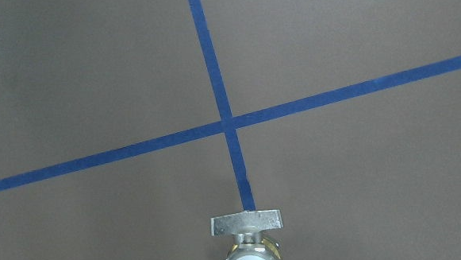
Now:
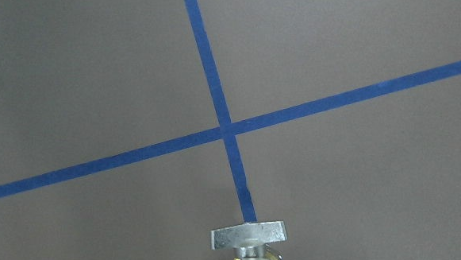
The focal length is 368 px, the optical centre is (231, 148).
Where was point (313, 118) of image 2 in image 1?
[311, 112]
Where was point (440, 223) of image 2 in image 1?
[433, 215]
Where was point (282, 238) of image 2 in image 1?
[278, 225]
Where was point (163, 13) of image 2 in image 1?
[167, 12]
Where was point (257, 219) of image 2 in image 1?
[256, 209]
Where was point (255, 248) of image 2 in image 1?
[253, 234]
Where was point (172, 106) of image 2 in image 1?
[176, 101]
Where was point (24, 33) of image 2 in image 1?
[36, 32]
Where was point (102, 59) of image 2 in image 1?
[110, 56]
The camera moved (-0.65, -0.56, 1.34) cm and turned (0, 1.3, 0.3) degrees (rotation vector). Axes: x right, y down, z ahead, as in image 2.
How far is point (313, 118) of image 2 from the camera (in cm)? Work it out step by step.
Match in image 1: (311, 112)
Lens distortion: small
Corrected for the turn = (311, 112) rotated by (0, -1.3, -0.3) degrees = (302, 112)
Parallax in x = 302 − 313 = -11 px
Pixels from centre = 302 − 231 = 71 px
Depth = (focal length × move right − pixels from centre × move ahead) ÷ parallax = (368 × (-0.65) − 71 × 1.34) ÷ (-11) = (-239.2 − 95.14) ÷ (-11) = -334.34 ÷ (-11) = 30.4 cm
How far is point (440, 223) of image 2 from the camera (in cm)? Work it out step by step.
Match in image 1: (433, 215)
Lens distortion: small
Corrected for the turn = (433, 215) rotated by (0, -1.3, -0.3) degrees = (423, 213)
Parallax in x = 423 − 440 = -17 px
Pixels from centre = 423 − 231 = 192 px
Depth = (focal length × move right − pixels from centre × move ahead) ÷ parallax = (368 × (-0.65) − 192 × 1.34) ÷ (-17) = (-239.2 − 257.28) ÷ (-17) = -496.48 ÷ (-17) = 29.2 cm
